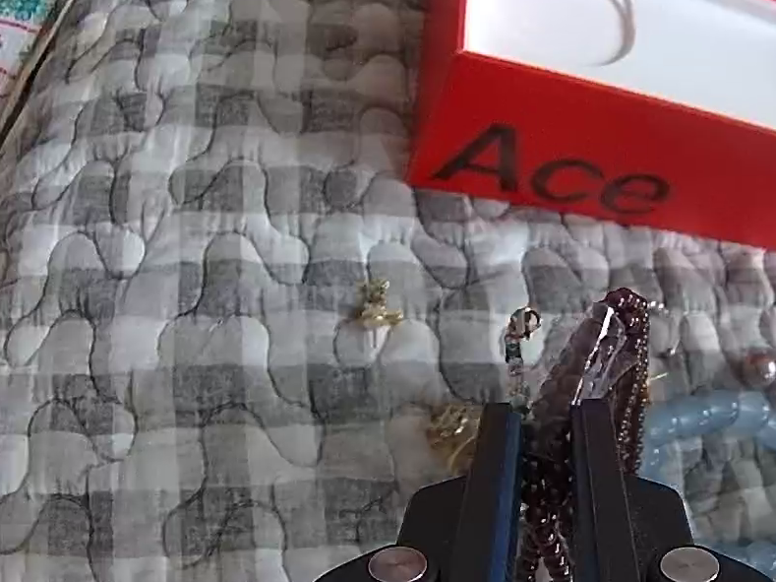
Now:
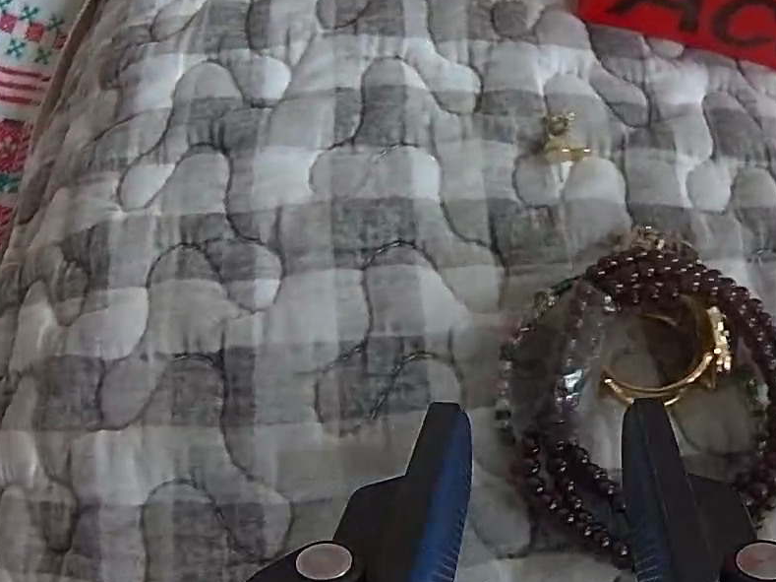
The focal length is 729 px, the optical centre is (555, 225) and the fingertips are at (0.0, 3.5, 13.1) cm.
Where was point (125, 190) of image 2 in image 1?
[10, 347]
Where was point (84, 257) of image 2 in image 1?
out of view
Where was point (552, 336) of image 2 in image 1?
[365, 486]
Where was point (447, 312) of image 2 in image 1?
[271, 466]
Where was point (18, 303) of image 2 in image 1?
out of view
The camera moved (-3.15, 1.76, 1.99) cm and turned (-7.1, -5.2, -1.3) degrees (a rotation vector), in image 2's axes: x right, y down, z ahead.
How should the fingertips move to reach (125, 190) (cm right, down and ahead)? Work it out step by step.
Same point in image 1: (10, 347)
Lens distortion: too large to triangulate
Estimated depth ≈ 14.5 cm
Right of the camera ≈ -9.8 cm
Down from the camera ≈ -0.8 cm
Offset = (right, down, depth) - fingertips = (-9.8, -0.8, 14.5) - (0.0, 3.5, 13.1) = (-9.8, -4.3, 1.4) cm
Between the fingers? no
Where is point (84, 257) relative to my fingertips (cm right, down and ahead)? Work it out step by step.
Same point in image 1: out of view, so can't triangulate
Estimated depth ≈ 13.7 cm
Right of the camera ≈ -10.5 cm
Down from the camera ≈ 0.7 cm
Offset = (right, down, depth) - fingertips = (-10.5, 0.7, 13.7) - (0.0, 3.5, 13.1) = (-10.5, -2.8, 0.6) cm
Between the fingers? no
